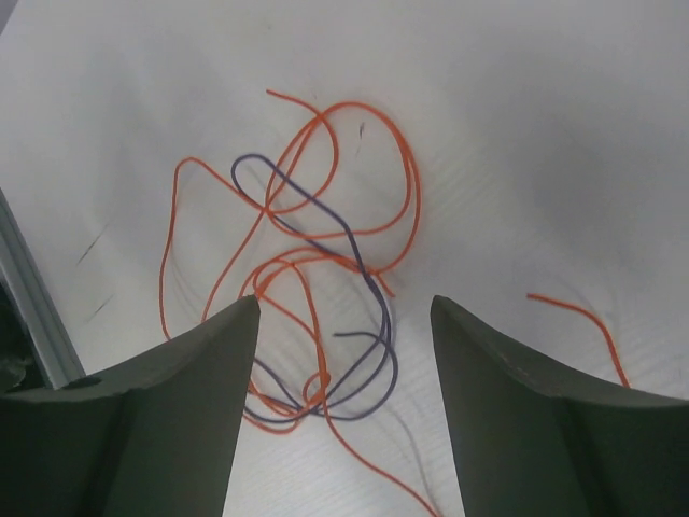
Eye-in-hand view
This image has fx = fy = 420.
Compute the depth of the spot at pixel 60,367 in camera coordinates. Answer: about 317 mm
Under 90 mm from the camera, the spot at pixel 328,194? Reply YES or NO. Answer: NO
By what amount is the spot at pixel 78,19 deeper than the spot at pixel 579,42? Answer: about 136 mm
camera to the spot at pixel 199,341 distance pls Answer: about 101 mm
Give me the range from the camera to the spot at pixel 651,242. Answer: about 155 mm
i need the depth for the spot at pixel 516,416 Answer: about 79 mm
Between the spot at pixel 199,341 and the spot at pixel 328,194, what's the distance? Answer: about 128 mm
